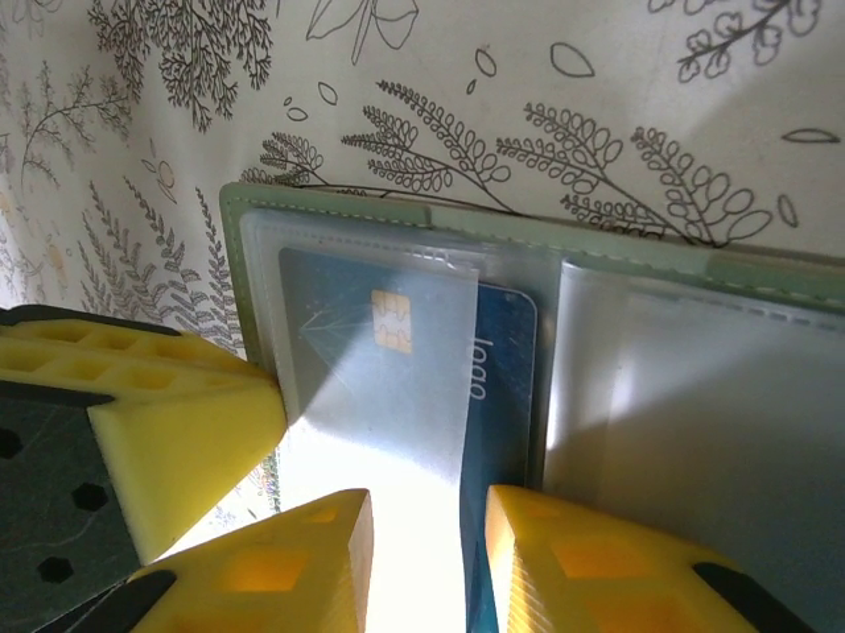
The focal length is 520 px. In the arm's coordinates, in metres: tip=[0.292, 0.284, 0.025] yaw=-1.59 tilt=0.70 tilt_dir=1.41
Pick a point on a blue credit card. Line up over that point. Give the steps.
Blue credit card: pixel (506, 326)
Going straight down, the gripper lands at: (458, 489)
Offset right in the picture ≈ 0.008 m
Offset up in the picture ≈ 0.035 m
Picture right, in the arm's axes = (cos(yaw), sin(yaw)) = (cos(-1.59), sin(-1.59)) = (-0.019, -1.000)
Picture up, in the arm's axes = (-sin(yaw), cos(yaw)) = (1.000, -0.019)
Move = offset right * picture right + offset up * picture up = 0.008 * (-0.019, -1.000) + 0.035 * (1.000, -0.019) = (0.035, -0.009) m
Target = tip + move = (0.292, 0.284) + (0.035, -0.009) = (0.327, 0.275) m
Distance to move = sqrt(0.035^2 + (-0.009)^2) = 0.036 m
Already lined up (within 0.02 m)? 0.036 >= 0.02, so no
